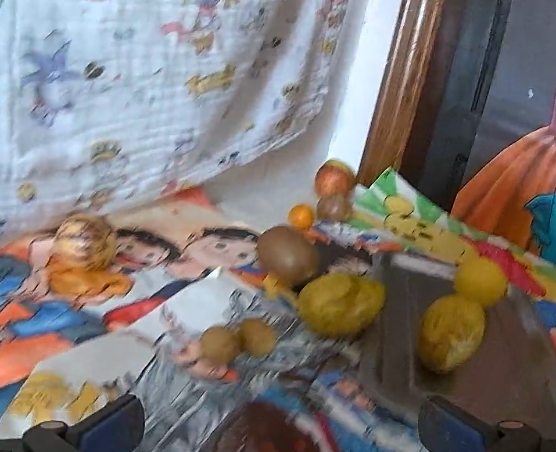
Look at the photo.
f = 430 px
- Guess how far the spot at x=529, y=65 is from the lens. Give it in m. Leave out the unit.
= 0.780
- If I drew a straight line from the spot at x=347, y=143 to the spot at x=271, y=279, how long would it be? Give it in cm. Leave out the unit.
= 48.1
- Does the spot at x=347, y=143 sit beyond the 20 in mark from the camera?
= Yes
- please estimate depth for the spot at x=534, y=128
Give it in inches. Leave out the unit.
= 31.7
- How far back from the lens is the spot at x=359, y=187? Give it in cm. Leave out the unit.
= 80.0
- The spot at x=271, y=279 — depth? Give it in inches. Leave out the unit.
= 15.5
